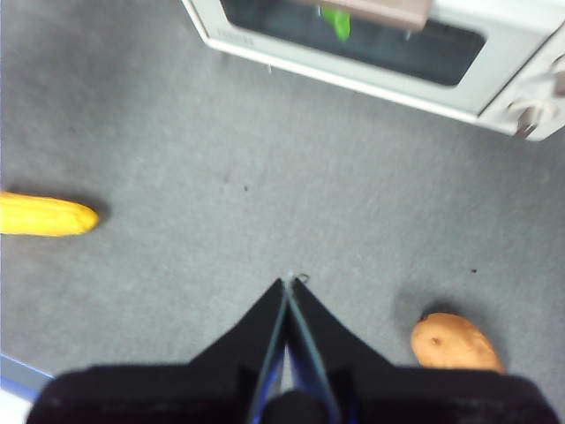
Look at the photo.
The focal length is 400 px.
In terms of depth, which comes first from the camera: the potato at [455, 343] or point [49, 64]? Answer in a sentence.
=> The potato at [455, 343] is closer to the camera.
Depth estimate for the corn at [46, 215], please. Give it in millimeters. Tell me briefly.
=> 403 mm or so.
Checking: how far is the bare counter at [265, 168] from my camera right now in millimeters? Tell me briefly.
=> Somewhere near 431 mm.
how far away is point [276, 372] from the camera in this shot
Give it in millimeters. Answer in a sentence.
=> I'd estimate 106 mm.
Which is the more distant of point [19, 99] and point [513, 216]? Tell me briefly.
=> Point [19, 99].
